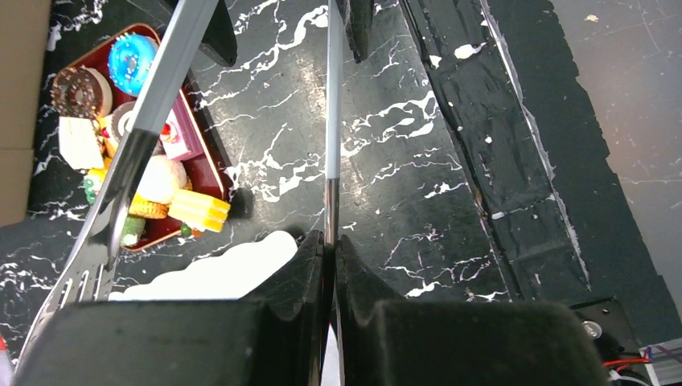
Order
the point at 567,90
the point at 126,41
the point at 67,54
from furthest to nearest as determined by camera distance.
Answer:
the point at 67,54, the point at 126,41, the point at 567,90

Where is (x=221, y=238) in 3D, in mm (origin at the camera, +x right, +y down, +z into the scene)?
(-138, 51, 423)

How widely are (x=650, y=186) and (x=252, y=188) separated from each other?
1.312 feet

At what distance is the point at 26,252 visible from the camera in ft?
1.616

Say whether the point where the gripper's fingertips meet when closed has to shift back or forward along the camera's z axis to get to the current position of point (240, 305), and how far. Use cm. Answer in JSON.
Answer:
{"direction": "back", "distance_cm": 11.5}

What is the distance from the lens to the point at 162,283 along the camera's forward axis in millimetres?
423

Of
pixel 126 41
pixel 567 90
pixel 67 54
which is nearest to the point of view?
pixel 567 90

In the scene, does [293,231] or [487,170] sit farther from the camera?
[293,231]

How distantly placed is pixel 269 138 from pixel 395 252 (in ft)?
0.624

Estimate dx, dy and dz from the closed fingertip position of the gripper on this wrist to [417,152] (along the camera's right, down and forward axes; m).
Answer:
(0.089, -0.063, 0.213)

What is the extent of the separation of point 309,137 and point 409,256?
0.558ft

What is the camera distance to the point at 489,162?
0.350 m

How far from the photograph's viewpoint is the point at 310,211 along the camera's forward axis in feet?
1.294

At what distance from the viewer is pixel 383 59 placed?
35.9cm

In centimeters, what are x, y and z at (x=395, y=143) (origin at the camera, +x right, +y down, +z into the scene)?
(6.4, -5.5, 36.6)

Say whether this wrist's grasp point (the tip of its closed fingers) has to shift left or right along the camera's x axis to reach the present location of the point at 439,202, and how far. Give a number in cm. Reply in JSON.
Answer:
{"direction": "right", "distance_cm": 11.2}

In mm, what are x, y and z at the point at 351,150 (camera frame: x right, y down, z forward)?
(18, -49, 377)

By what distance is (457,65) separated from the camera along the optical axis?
0.346m

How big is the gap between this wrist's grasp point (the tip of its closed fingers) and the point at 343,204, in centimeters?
23.7

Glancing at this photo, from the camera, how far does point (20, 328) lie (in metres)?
0.513

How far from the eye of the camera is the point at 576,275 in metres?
0.344

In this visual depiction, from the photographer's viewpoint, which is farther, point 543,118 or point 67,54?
point 67,54

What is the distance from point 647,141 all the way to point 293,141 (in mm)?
343

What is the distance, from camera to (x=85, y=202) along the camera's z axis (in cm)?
46.0

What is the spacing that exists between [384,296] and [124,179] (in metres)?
0.101

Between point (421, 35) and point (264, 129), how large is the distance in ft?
0.638

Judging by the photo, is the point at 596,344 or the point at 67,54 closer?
the point at 596,344
